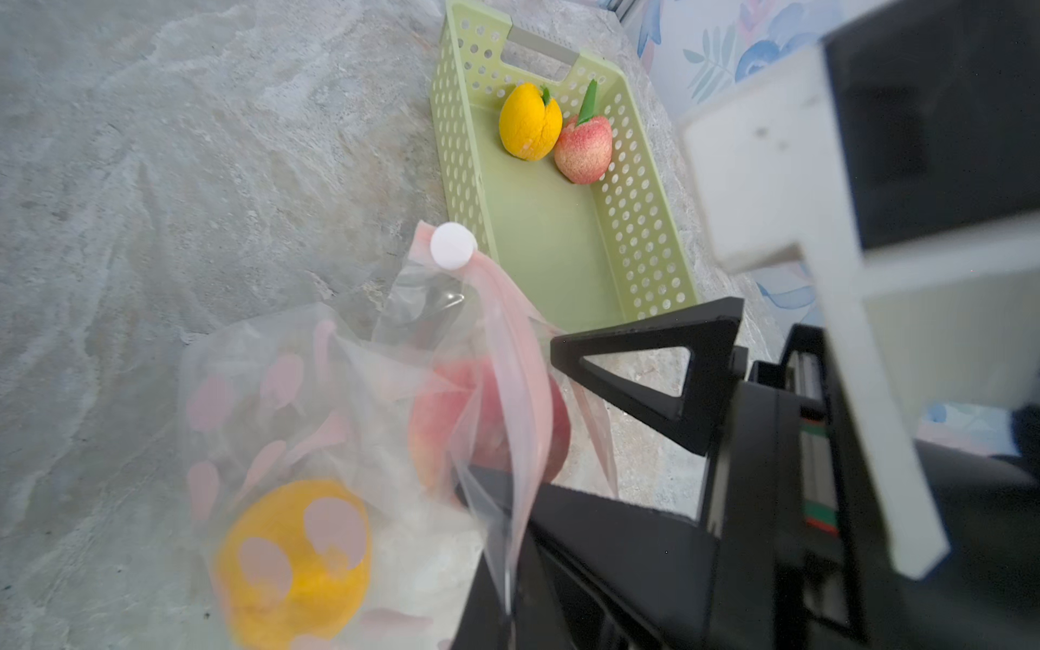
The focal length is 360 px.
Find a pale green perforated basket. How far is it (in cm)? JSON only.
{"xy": [586, 245], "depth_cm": 41.4}
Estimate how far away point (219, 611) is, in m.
0.192
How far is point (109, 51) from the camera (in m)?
0.243
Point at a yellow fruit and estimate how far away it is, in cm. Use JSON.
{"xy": [532, 118], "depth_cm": 36.0}
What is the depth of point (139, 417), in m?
0.199
